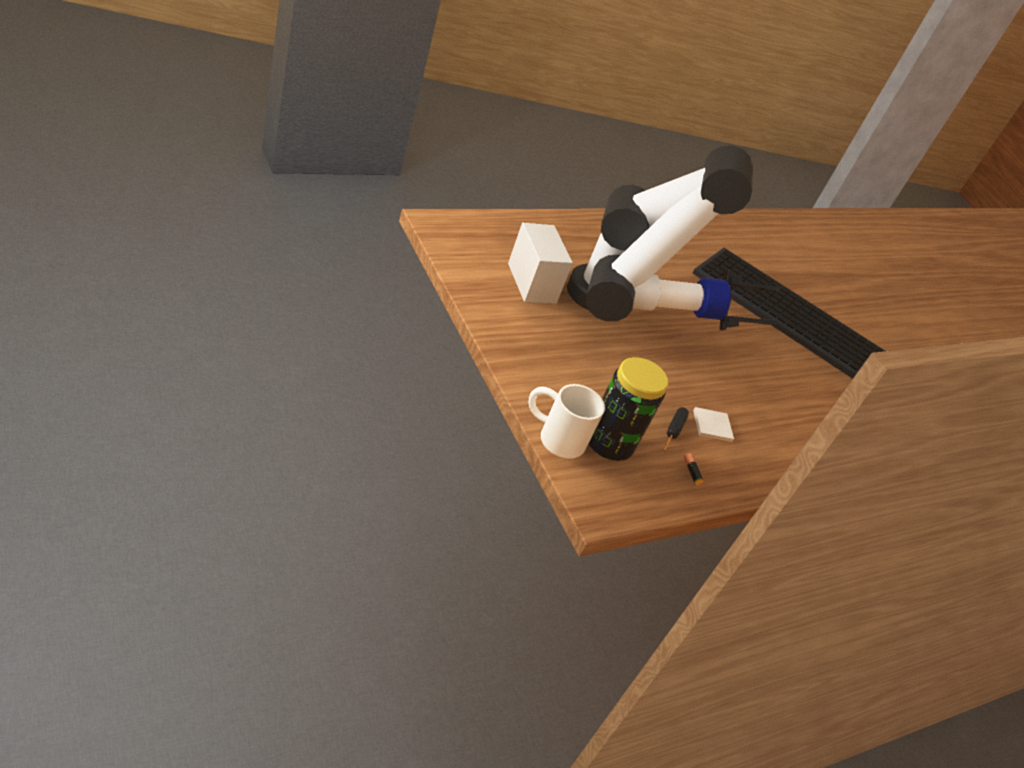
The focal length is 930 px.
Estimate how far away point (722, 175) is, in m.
1.40
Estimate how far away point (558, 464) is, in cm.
130.8
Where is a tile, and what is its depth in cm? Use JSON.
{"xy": [713, 424], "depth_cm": 145.7}
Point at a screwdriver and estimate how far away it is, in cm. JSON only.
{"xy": [677, 424], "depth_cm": 141.5}
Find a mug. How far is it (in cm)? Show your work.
Pixel: (565, 425)
Endpoints: (545, 446), (576, 384)
Apparent span = √((576 − 545)² + (446 − 384)²) = 69 px
True span ≈ 9.8 cm
Depth = focal length × true span / apparent span = 930 × 9.8 / 69 = 132.1 cm
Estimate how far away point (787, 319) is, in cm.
172.3
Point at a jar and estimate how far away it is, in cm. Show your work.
Pixel: (628, 408)
Endpoints: (603, 456), (650, 362)
Apparent span = √((650 − 603)² + (456 − 362)²) = 105 px
True span ≈ 15.3 cm
Depth = focal length × true span / apparent span = 930 × 15.3 / 105 = 135.5 cm
